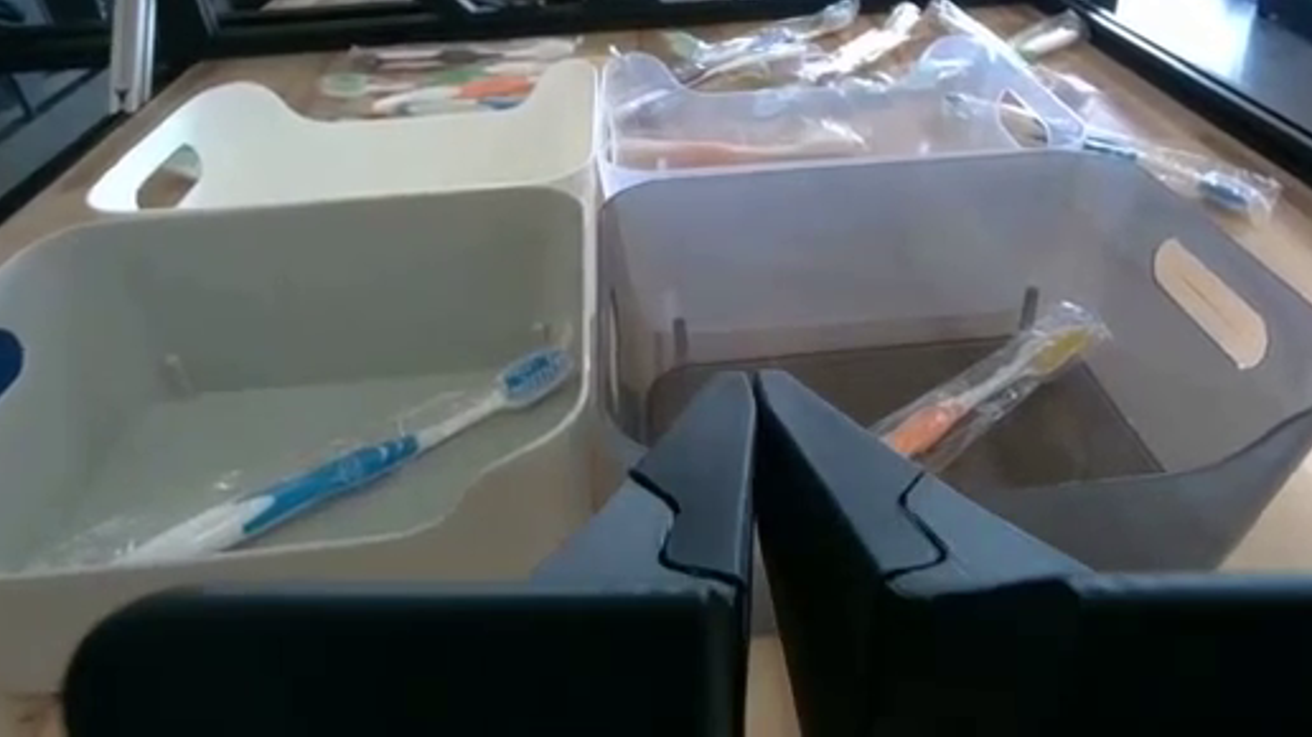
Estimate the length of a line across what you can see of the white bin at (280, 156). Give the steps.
Physical size ~ 20.0 cm
Edges: (136, 145), (596, 127)
Apparent size = sqrt((596 - 136)**2 + (145 - 127)**2) = 460 px
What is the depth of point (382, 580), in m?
0.211
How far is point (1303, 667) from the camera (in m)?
0.036
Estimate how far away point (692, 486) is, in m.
0.073
